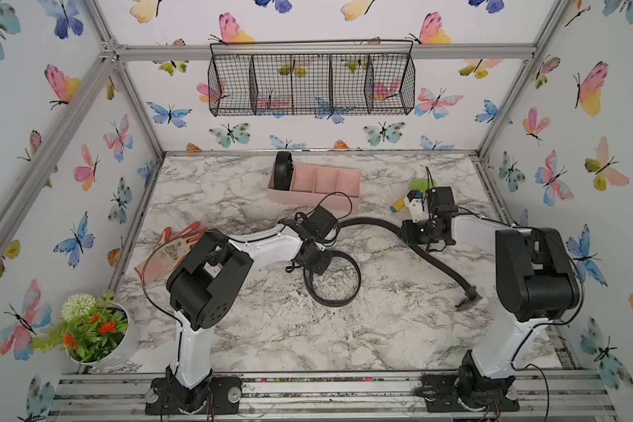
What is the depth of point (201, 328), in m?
0.503
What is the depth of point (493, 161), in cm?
122.5
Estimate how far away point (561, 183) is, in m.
0.893
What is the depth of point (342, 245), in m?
0.996
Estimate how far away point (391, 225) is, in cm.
102.5
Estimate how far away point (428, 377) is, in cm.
77.2
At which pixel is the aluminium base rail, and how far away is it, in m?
(373, 394), 0.766 m
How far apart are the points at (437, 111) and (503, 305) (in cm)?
77.1
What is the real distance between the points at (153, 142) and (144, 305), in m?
0.572
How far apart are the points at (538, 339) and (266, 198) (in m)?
0.820
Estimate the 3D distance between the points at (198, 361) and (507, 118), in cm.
113.4
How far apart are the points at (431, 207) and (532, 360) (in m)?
0.427
